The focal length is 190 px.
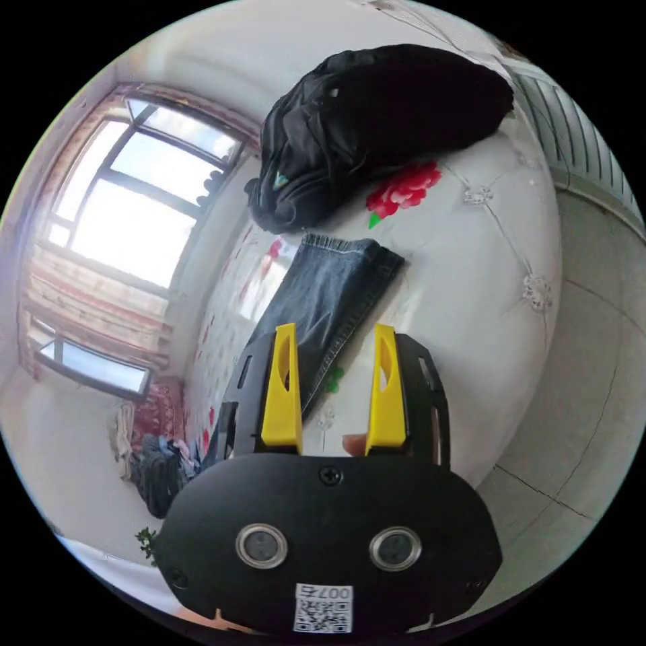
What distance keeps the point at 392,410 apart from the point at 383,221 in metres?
0.253

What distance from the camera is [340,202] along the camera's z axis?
301 mm

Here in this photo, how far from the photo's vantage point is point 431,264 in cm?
16.3

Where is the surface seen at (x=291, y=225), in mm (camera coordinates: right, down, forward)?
(-68, -213, 356)

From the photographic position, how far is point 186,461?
58.7 centimetres

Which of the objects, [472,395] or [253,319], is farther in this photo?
[253,319]

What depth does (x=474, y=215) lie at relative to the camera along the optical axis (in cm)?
13.2

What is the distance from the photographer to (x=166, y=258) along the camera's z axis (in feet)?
4.535

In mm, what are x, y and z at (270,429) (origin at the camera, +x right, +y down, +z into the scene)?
(-20, 37, 62)

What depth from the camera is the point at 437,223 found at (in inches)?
6.54

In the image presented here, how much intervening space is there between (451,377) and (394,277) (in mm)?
119

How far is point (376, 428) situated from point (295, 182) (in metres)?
0.425

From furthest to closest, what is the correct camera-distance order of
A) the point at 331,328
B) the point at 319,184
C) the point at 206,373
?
the point at 206,373, the point at 319,184, the point at 331,328

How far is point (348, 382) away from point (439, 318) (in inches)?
4.39

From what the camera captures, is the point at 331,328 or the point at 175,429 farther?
the point at 175,429

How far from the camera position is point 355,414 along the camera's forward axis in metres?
0.174

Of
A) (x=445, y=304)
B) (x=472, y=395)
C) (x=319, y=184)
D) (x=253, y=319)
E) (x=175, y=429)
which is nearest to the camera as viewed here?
(x=472, y=395)

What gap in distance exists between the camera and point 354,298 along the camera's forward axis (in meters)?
0.201

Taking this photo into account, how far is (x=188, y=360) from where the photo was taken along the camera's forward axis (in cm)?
156.4

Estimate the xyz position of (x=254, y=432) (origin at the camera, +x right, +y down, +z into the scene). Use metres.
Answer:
(-0.026, 0.038, 0.060)

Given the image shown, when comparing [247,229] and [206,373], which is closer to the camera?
[206,373]

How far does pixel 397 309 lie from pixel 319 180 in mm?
282

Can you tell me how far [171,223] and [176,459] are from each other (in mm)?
2001
